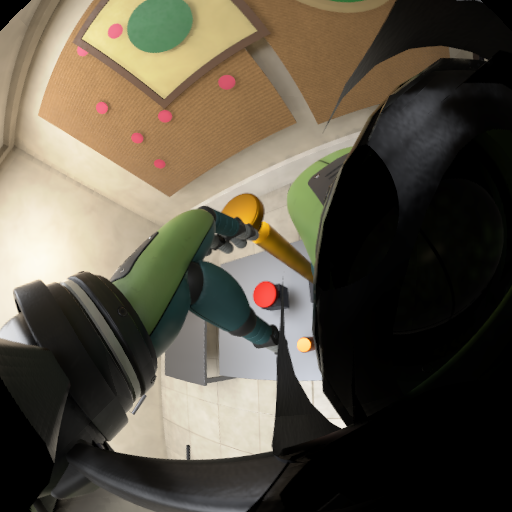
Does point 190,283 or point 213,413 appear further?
point 213,413

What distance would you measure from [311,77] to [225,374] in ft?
6.281

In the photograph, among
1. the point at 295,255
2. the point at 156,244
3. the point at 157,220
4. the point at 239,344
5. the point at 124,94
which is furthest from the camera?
the point at 157,220

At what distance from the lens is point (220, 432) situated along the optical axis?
61.08 inches

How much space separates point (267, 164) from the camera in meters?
2.046

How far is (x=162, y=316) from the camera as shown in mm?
72

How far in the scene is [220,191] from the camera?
241.4 cm

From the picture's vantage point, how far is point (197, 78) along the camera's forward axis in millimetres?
997

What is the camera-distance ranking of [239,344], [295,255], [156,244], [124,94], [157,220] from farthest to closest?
[157,220] → [124,94] → [239,344] → [295,255] → [156,244]

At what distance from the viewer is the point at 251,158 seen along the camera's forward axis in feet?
6.446

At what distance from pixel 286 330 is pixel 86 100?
7.094 feet

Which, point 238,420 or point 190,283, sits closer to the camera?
point 190,283

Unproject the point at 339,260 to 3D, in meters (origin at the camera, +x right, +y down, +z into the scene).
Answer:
(0.019, 0.001, 0.043)

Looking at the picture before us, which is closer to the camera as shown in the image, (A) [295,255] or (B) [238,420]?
(A) [295,255]

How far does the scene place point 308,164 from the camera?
1897 mm

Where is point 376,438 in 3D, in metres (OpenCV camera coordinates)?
(0.010, 0.015, 0.010)

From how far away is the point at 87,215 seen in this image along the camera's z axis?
1969mm

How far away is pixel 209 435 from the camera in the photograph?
159.4cm

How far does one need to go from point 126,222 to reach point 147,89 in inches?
77.61

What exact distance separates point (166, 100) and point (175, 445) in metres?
3.761

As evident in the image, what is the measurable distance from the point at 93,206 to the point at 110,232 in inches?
17.31

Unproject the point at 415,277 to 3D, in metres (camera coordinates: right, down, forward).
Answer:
(0.030, 0.004, 0.030)

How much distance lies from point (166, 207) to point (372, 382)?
2966mm
